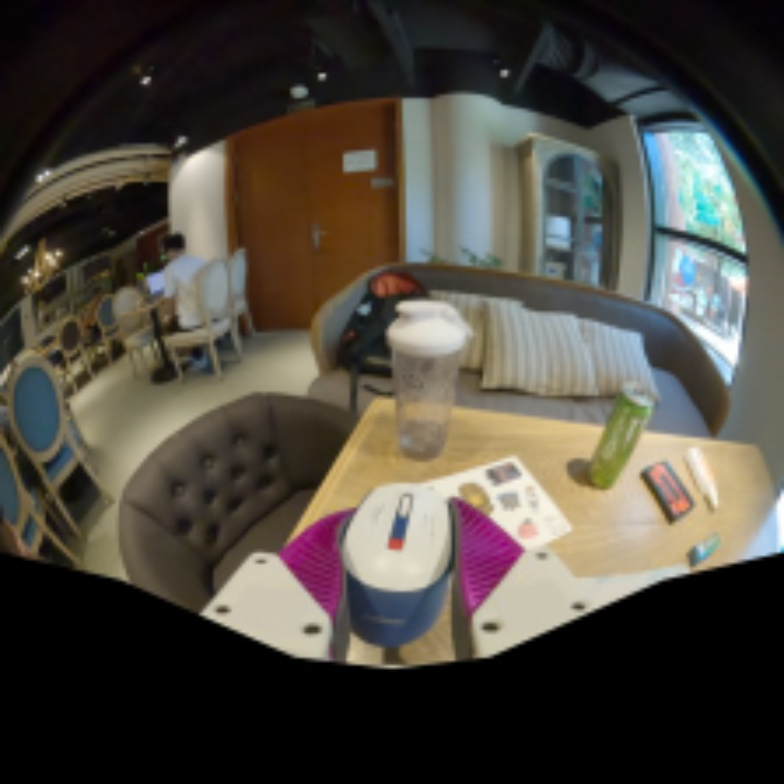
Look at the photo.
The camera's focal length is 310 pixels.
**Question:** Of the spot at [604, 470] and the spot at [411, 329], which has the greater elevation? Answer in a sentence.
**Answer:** It's the spot at [411, 329].

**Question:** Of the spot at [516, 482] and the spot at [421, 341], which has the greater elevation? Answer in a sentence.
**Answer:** It's the spot at [421, 341].

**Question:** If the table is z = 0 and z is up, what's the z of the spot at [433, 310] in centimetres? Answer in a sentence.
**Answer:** Its height is 21.8 cm.

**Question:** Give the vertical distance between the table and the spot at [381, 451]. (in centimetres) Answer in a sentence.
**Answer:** It's 0.0 cm up.

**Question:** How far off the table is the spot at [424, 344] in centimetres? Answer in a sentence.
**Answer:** It's 18.7 cm up.

